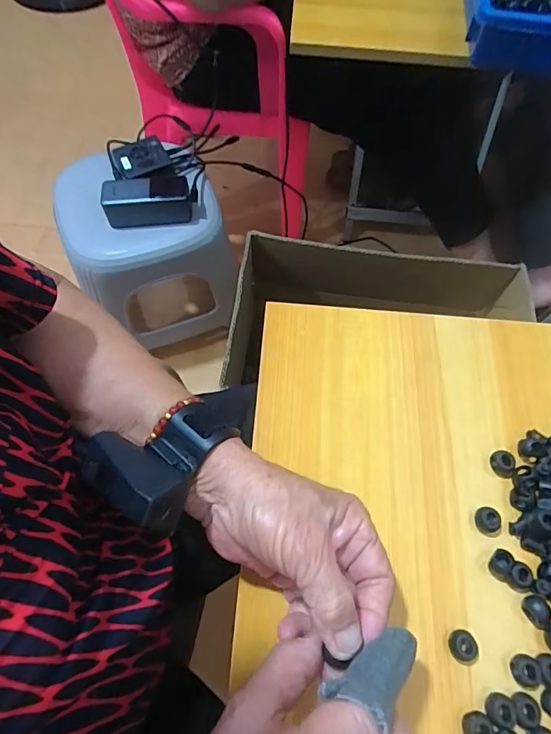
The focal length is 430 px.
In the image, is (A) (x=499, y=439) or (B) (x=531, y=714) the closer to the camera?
(B) (x=531, y=714)

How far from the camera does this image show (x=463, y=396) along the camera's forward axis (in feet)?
1.205

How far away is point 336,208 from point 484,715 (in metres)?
1.066

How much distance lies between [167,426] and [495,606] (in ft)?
0.848

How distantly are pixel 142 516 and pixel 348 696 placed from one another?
0.414ft

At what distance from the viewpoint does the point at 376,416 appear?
36.1 cm

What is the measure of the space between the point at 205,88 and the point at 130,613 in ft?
2.646

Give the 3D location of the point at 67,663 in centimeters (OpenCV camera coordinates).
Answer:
(-12.1, 17.2, 25.2)

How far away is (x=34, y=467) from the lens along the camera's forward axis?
0.258 metres

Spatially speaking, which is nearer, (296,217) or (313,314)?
(313,314)

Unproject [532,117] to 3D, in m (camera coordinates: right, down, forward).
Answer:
(0.680, -0.659, 1.148)

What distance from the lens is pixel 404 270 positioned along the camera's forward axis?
740 millimetres

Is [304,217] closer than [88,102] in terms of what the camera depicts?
Yes

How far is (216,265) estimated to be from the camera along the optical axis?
0.945 meters

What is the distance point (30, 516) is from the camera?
25.2cm

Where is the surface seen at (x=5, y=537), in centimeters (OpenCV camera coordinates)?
(-14.7, 9.3, 23.7)

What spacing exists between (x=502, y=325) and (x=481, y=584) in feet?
0.728

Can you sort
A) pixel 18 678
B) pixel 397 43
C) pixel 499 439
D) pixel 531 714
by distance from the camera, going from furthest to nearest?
1. pixel 397 43
2. pixel 499 439
3. pixel 531 714
4. pixel 18 678

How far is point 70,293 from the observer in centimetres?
31.4

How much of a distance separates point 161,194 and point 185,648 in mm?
595

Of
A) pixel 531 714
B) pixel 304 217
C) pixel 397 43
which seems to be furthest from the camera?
pixel 304 217

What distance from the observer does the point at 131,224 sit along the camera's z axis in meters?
0.698

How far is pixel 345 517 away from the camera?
0.262m
